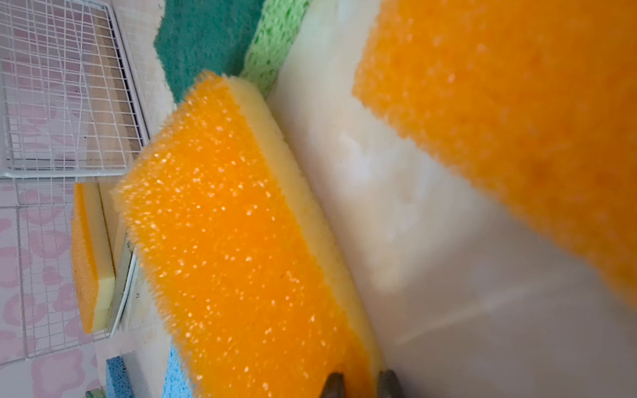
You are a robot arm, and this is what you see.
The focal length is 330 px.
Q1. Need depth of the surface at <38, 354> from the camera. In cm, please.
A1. 69.6 centimetres.

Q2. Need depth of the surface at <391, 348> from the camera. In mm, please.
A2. 94 millimetres.

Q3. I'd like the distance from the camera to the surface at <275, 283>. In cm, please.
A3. 10.9 centimetres.

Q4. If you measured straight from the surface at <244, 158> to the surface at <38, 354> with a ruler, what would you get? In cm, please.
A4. 81.2 centimetres.

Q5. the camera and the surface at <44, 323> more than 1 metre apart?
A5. No.

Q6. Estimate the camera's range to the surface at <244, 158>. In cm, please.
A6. 11.4 centimetres.

